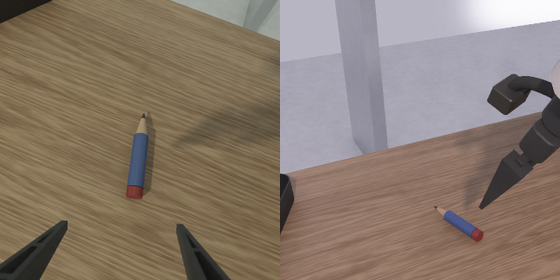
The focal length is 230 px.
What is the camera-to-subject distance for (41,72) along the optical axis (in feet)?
0.983

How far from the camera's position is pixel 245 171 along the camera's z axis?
0.277 meters

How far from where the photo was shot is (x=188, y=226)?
0.240 m

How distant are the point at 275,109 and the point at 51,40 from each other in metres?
0.338

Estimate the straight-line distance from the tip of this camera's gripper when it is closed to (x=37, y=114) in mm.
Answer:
201

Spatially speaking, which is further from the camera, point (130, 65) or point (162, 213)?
point (130, 65)

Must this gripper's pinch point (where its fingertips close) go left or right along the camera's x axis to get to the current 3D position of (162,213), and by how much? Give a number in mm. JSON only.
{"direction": "right", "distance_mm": 35}

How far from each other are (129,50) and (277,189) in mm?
272

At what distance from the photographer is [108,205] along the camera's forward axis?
0.238 metres

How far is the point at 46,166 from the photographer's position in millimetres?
246

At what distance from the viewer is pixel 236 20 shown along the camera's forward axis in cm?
185.2

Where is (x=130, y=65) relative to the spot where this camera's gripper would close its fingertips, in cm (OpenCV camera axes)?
(-0.4, -15.5, 20.0)

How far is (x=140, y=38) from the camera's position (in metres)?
0.352

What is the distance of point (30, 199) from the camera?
229mm

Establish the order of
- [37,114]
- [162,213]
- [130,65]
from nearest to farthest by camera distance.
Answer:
[162,213], [37,114], [130,65]

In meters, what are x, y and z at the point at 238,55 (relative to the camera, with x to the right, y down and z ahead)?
(0.157, -0.135, 0.365)

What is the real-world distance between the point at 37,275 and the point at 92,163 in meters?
0.168

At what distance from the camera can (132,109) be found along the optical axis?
0.293 metres

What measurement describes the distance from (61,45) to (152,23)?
0.153 m

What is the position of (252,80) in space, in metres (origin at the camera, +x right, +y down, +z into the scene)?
(0.171, -0.091, 0.346)

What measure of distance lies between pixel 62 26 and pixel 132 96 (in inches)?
6.33

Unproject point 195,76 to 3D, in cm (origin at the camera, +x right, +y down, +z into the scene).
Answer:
(8.2, -9.4, 33.4)

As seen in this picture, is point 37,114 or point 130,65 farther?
point 130,65

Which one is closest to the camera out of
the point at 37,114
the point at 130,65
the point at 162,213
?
the point at 162,213

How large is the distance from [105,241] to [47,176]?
0.299 feet
